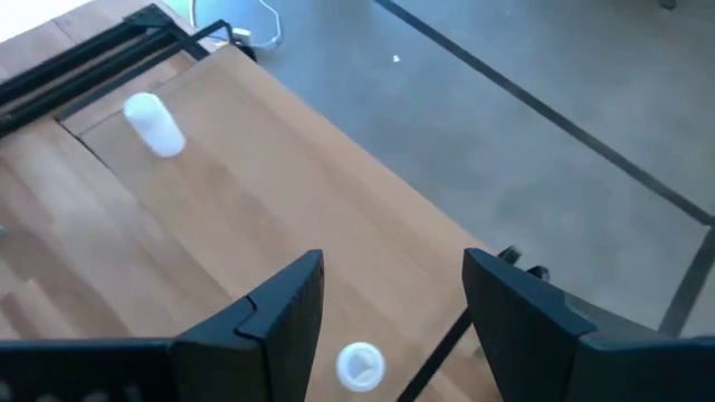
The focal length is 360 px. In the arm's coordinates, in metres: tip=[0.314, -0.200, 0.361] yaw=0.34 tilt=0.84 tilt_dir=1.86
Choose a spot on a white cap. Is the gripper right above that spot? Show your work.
White cap: at (361, 361)
Where the gripper would land: (364, 344)
Offset right in the picture ≈ -0.005 m
Offset up in the picture ≈ -0.017 m
Picture right, in the arm's axes = (cos(yaw), sin(yaw)) = (cos(0.34), sin(0.34)) = (0.943, 0.333)
Picture up, in the arm's axes = (-sin(yaw), cos(yaw)) = (-0.333, 0.943)
Move = offset right × picture right + offset up × picture up = -0.005 × (0.943, 0.333) + (-0.017) × (-0.333, 0.943) = (0.001, -0.018) m
Goal = tip + move = (0.314, -0.200) + (0.001, -0.018) = (0.315, -0.218) m
Length of the move = √(0.001² + (-0.018)²) = 0.018 m
Lined up (within 0.02 m)? 0.018 < 0.02, so yes
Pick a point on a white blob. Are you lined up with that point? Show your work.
White blob: at (148, 115)
Where the gripper would land: (364, 344)
Offset right in the picture ≈ -0.196 m
Offset up in the picture ≈ 0.181 m
Picture right, in the arm's axes = (cos(yaw), sin(yaw)) = (cos(0.34), sin(0.34)) = (0.943, 0.333)
Picture up, in the arm's axes = (-sin(yaw), cos(yaw)) = (-0.333, 0.943)
Move = offset right × picture right + offset up × picture up = -0.196 × (0.943, 0.333) + 0.181 × (-0.333, 0.943) = (-0.245, 0.105) m
Goal = tip + move = (0.314, -0.200) + (-0.245, 0.105) = (0.069, -0.095) m
Length of the move = √((-0.245)² + 0.105²) = 0.267 m
Lined up (within 0.02 m)? 0.267 ≥ 0.02, so no
